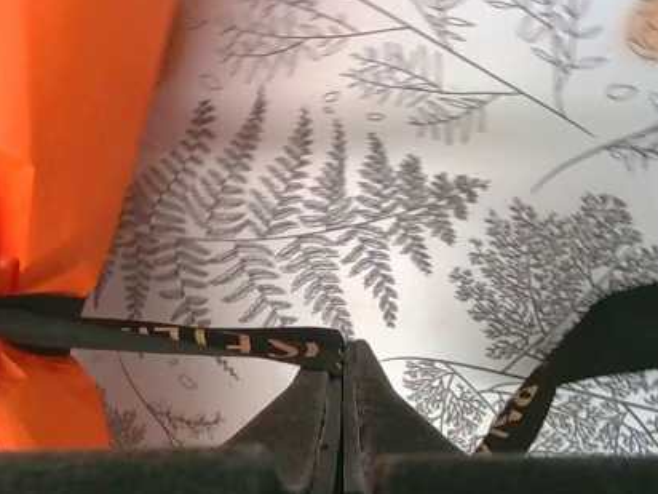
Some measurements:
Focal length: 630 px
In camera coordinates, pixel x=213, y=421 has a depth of 23.3 cm.
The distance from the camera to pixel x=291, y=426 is 9.0 cm.
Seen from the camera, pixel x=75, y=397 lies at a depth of 19.1 cm.
